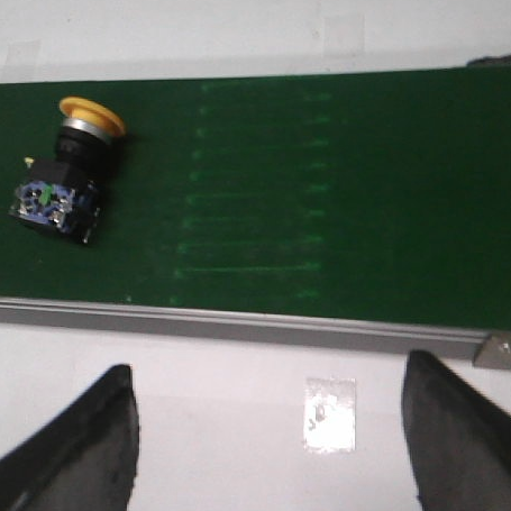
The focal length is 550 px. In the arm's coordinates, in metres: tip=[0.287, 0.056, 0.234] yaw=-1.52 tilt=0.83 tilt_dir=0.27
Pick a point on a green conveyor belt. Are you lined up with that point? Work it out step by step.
Green conveyor belt: at (455, 197)
Going straight down, the gripper lands at: (365, 470)
Error right in the image ≈ 0.064 m
Error up in the image ≈ 0.122 m
Image right, in the arm's axes = (cos(yaw), sin(yaw)) = (cos(-1.52), sin(-1.52)) = (0.051, -0.999)
Image up, in the arm's axes = (-sin(yaw), cos(yaw)) = (0.999, 0.051)
Move = error right × image right + error up × image up = 0.064 × (0.051, -0.999) + 0.122 × (0.999, 0.051) = (0.125, -0.058) m
Target = tip + move = (0.287, 0.056) + (0.125, -0.058) = (0.412, -0.002) m
Distance to move = √(0.125² + (-0.058)²) = 0.138 m
Lined up (within 0.02 m)? 0.138 ≥ 0.02, so no
